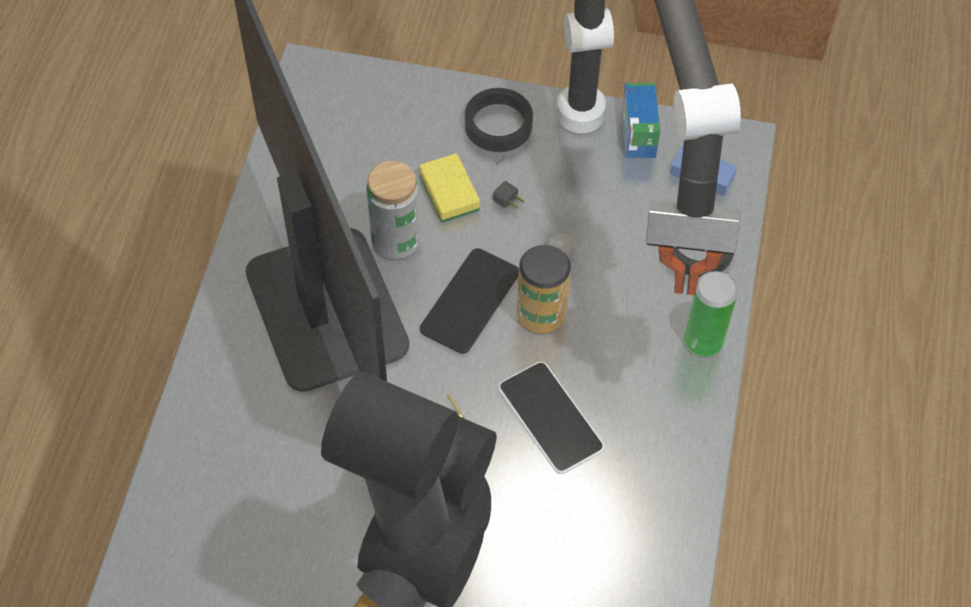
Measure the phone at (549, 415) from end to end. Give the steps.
Physical size ≈ 15.0 cm
Opposite edges: (519, 371), (583, 463)
Size in the image = √((583 − 519)² + (463 − 371)²) = 112 px
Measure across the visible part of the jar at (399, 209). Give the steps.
Physical size ≈ 6.4 cm
Opposite edges: (368, 211), (418, 208)
Size in the image = √((418 − 368)² + (211 − 208)²) = 50 px
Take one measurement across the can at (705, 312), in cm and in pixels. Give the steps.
Physical size ≈ 5.1 cm
Opposite edges: (690, 308), (730, 319)
Size in the image = √((730 − 690)² + (319 − 308)²) = 41 px
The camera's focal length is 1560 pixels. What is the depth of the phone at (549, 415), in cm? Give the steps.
Distance from the camera = focal length × physical size / size in the image = 1560 × 15.0 / 112 = 208.9 cm
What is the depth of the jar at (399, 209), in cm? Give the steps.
Distance from the camera = focal length × physical size / size in the image = 1560 × 6.4 / 50 = 199.7 cm
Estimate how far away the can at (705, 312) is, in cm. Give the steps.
Distance from the camera = focal length × physical size / size in the image = 1560 × 5.1 / 41 = 194.0 cm
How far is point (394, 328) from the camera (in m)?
2.061
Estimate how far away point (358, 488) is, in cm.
195.2
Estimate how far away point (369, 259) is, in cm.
211.7
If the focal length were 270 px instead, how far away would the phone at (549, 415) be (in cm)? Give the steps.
Distance from the camera = focal length × physical size / size in the image = 270 × 15.0 / 112 = 36.2 cm
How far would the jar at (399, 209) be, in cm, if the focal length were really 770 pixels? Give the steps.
Distance from the camera = focal length × physical size / size in the image = 770 × 6.4 / 50 = 98.6 cm
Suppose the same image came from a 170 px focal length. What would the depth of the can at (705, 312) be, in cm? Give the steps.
Distance from the camera = focal length × physical size / size in the image = 170 × 5.1 / 41 = 21.1 cm
